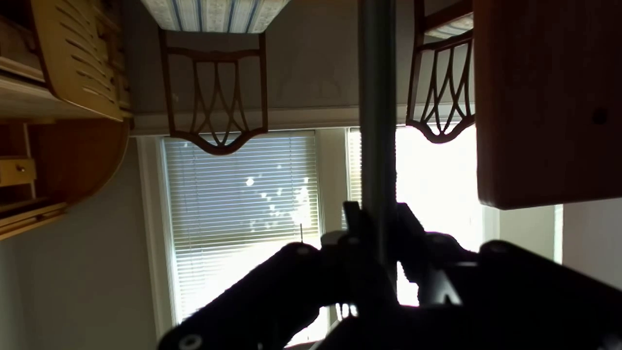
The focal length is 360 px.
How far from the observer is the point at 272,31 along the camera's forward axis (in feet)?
4.948

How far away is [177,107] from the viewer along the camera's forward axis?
4.748 feet

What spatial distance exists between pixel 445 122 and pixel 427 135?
0.636 feet

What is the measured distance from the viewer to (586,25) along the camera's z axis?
9.93 inches

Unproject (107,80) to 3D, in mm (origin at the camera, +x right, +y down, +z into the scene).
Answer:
(-590, -277, 1021)

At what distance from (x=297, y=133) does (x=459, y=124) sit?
2.265 ft

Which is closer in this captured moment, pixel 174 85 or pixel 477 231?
pixel 174 85

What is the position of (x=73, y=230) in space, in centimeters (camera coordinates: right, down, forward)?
(-103.7, 22.7, 154.3)

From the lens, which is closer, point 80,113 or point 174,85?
point 80,113

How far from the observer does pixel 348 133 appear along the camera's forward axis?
165.6 cm

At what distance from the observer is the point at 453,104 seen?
5.028 feet

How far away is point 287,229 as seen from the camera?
1693 millimetres

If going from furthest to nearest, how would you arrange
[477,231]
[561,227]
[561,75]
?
[477,231] > [561,227] > [561,75]

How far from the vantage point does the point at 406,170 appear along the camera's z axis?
173.1 centimetres

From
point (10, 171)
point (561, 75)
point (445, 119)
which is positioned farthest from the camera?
point (445, 119)

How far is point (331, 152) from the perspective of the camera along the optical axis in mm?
1636

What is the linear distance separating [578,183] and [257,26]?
1219mm

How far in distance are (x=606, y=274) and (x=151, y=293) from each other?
1823mm

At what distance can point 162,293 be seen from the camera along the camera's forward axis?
162.2cm

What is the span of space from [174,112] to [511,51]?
1404 millimetres

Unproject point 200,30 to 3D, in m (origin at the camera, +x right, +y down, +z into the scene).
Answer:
(-0.414, -0.539, 1.305)

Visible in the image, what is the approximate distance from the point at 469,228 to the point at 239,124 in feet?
4.130

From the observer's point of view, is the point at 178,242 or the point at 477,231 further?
the point at 477,231
